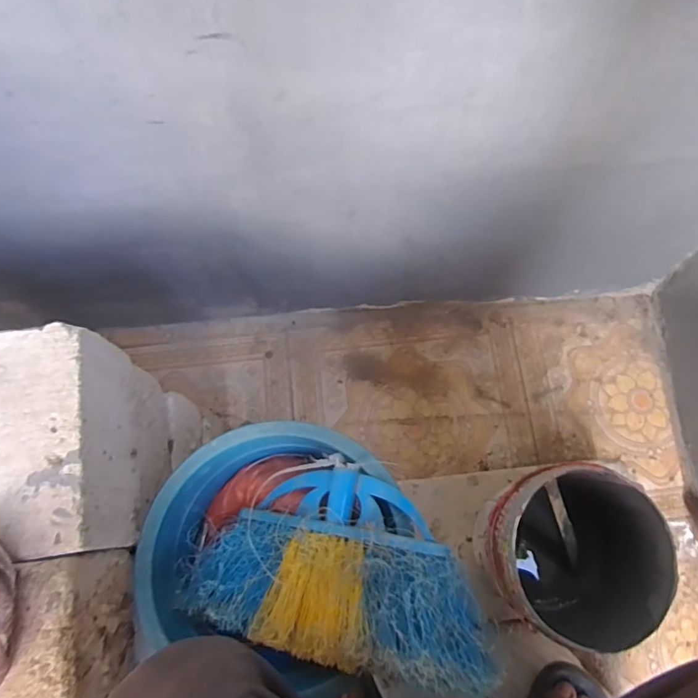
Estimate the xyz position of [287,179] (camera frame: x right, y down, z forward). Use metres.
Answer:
(-0.063, -0.179, 0.546)

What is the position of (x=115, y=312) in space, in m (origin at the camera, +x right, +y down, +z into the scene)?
(-0.383, -0.054, 0.845)

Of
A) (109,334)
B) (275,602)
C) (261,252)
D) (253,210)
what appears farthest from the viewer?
(109,334)

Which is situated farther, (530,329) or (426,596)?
(530,329)

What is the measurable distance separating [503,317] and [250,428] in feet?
1.83

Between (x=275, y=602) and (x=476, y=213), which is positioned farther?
(x=476, y=213)

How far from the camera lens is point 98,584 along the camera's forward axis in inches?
16.11

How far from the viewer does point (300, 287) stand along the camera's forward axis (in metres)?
0.79

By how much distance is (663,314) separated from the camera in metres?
0.82

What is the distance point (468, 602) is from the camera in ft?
1.18

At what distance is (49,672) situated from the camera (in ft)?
1.16

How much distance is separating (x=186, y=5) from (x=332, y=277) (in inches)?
16.46

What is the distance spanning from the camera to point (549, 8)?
38.3 cm

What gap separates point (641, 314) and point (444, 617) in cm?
72.2

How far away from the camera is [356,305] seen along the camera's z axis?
2.847 ft

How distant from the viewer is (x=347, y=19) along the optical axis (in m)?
0.39

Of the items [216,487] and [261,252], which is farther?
[261,252]

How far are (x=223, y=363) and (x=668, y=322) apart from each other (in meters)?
0.78

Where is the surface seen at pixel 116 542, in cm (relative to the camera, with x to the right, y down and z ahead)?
(-20.6, 17.4, 43.4)

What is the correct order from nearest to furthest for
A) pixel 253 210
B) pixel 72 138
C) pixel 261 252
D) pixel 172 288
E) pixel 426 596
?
pixel 426 596, pixel 72 138, pixel 253 210, pixel 261 252, pixel 172 288

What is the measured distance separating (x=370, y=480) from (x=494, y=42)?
0.39 m

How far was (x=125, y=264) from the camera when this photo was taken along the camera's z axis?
711 millimetres

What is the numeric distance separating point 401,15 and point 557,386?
62.4 cm
